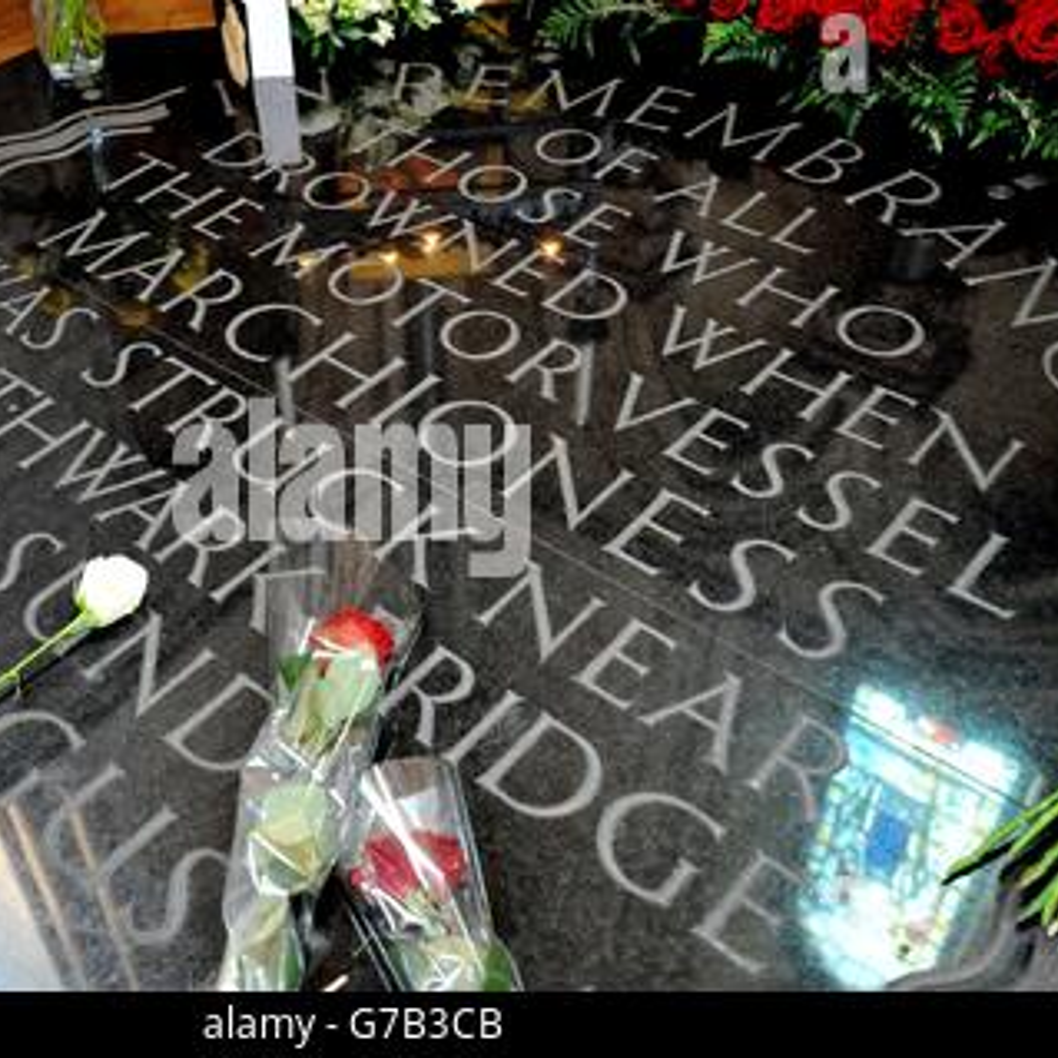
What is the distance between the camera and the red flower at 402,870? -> 106.1 centimeters
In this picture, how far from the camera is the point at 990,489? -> 133.6 centimeters
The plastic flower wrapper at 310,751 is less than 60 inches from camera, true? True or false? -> true
